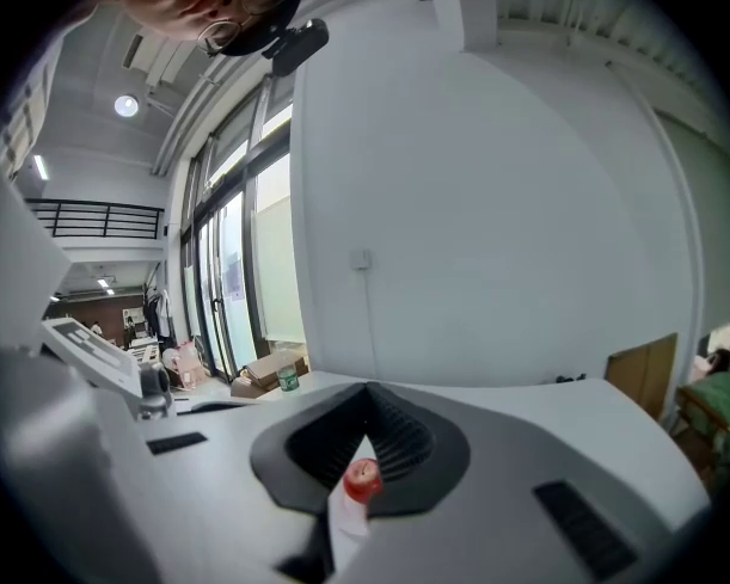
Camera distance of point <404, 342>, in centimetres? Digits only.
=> 71.3
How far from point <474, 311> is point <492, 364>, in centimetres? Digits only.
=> 22.2
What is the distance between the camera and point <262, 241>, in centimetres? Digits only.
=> 151.7
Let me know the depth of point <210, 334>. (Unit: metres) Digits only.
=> 2.152
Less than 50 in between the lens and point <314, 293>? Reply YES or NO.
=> YES
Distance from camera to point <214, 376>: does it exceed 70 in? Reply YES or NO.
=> YES
